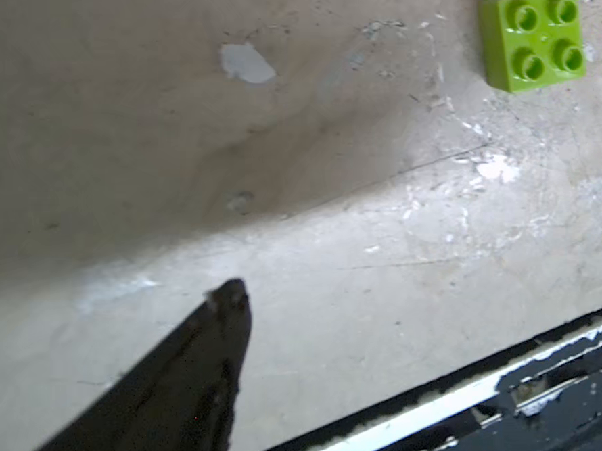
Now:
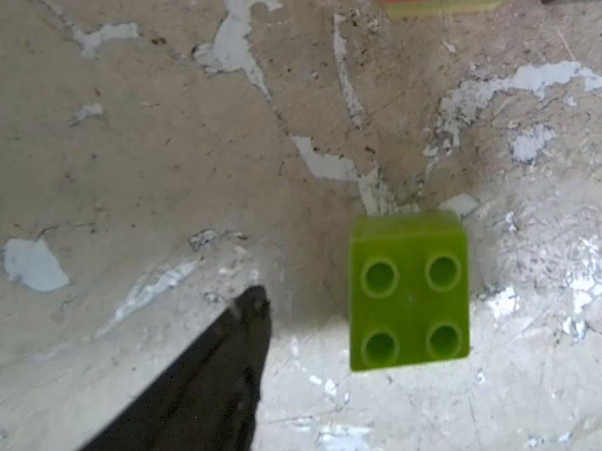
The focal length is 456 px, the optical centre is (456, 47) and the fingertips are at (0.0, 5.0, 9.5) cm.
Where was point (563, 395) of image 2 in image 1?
out of view
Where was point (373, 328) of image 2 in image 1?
[527, 55]
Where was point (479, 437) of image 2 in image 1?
[580, 151]
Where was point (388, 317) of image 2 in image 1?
[536, 46]
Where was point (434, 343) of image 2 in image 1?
[568, 63]
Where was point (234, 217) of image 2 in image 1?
[391, 10]
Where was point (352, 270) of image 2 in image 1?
[504, 21]
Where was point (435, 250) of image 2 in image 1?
out of view
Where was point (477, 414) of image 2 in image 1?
[576, 135]
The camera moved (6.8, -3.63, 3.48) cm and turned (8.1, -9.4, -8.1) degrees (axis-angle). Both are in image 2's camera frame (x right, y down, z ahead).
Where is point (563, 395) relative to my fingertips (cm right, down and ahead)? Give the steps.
In image 1: out of view, so can't triangulate
Estimated depth ≈ 14.7 cm
Right of the camera ≈ 3.4 cm
Down from the camera ≈ 10.5 cm
From the fingertips = (right, down, depth) − fingertips = (3.4, 10.5, 14.7) − (0.0, 5.0, 9.5) = (3.4, 5.5, 5.2) cm
Would the fingertips close on that exact spot? no
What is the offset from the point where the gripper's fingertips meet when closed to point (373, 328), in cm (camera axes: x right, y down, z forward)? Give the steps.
In image 1: (527, 55)
Lens distortion: small
Without the rotation = (527, 55) rotated by (-8.1, 9.4, 8.1) degrees = (601, 138)
Parallax in x = 601 − 373 = 228 px
Pixels from centre = 601 − 456 = 145 px
Depth = (focal length × move right − pixels from centre × move ahead) / parallax = (456 × 6.8 − 145 × 3.48) / 228 = (3100.8 − 504.6) / 228 = 2596.2 / 228 = 11.4 cm
Right of the camera ≈ -2.1 cm
Down from the camera ≈ 6.6 cm
From the fingertips = (right, down, depth) − fingertips = (-2.1, 6.6, 11.4) − (0.0, 5.0, 9.5) = (-2.1, 1.6, 1.9) cm
Would the fingertips close on that exact spot? no
